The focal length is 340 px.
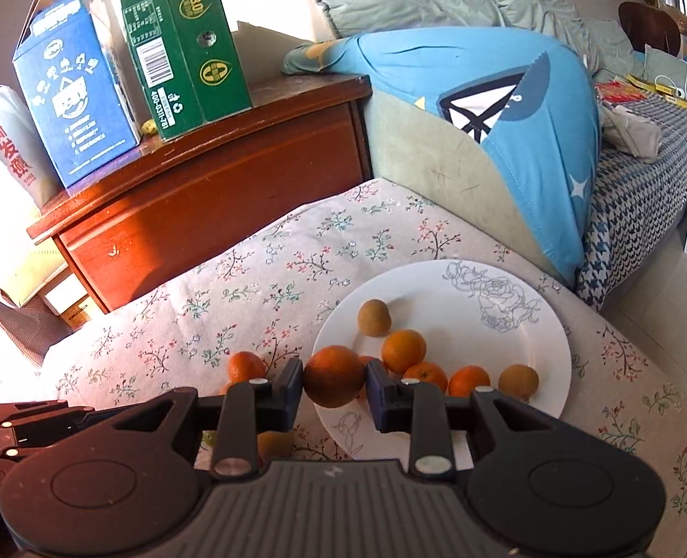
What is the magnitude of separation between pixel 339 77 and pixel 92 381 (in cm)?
50.6

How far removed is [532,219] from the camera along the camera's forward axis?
0.273m

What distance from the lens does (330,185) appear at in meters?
0.483

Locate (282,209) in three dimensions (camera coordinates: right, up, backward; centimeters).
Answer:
(-8.5, 9.7, -46.5)

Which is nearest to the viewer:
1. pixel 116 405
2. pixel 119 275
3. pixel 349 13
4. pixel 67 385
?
pixel 116 405

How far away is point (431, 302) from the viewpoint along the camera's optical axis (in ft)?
0.966

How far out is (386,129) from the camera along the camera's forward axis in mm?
425

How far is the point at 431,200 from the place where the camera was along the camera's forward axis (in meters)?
0.414

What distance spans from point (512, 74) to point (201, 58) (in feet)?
1.017

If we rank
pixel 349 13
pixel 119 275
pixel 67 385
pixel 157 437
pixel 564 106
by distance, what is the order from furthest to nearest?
pixel 349 13
pixel 119 275
pixel 67 385
pixel 564 106
pixel 157 437

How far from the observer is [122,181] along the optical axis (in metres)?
0.323

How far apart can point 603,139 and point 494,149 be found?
30.1 centimetres

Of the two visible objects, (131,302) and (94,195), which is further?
(131,302)

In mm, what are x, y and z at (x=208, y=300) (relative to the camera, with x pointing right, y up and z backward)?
(-156, -25, -374)

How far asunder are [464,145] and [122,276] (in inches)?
17.68

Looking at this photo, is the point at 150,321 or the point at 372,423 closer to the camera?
the point at 372,423

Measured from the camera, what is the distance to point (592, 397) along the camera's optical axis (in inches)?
7.61

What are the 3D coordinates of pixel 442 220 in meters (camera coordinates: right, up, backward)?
(0.113, 0.067, -0.372)

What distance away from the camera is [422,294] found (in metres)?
0.302

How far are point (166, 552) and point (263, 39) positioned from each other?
0.857 metres

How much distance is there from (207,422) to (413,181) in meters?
0.406

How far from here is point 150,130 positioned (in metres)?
0.431

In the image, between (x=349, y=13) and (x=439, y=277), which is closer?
(x=439, y=277)
